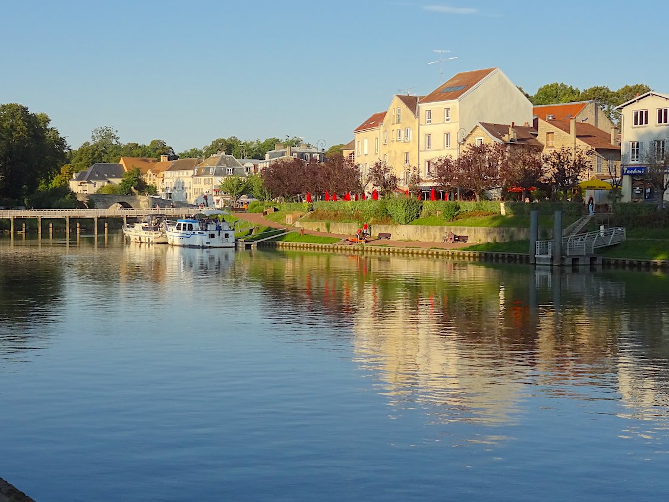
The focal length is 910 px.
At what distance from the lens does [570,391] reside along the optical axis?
25.8 metres

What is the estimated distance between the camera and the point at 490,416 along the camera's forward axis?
2268 cm

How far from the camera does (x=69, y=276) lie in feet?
212

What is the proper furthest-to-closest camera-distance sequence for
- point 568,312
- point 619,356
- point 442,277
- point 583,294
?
point 442,277 > point 583,294 > point 568,312 > point 619,356

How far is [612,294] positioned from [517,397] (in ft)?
93.0

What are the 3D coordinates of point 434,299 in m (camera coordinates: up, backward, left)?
(-2.60, -48.77, -5.32)

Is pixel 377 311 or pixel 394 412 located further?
pixel 377 311

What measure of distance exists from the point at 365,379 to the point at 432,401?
141 inches

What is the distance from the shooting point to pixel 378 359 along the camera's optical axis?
101 ft

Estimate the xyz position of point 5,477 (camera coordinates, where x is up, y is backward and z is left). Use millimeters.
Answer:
(-4372, -17667, 6335)

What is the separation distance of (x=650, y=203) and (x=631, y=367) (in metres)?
49.5

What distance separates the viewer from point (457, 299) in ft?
160

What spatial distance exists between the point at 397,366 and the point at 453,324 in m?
10.6

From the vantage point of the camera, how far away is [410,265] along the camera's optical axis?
73.5 meters

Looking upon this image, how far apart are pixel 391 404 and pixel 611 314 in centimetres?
2189

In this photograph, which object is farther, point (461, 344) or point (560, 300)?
point (560, 300)

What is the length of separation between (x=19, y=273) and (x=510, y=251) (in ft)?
129

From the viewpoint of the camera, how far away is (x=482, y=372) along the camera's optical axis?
2817 centimetres

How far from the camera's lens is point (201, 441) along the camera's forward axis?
66.7 feet

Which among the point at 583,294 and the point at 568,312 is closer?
the point at 568,312

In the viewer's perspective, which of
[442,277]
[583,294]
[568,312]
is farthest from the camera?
[442,277]

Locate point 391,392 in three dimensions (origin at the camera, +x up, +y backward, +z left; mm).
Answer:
(-3958, -25486, -1599)

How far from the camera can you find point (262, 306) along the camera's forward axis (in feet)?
153
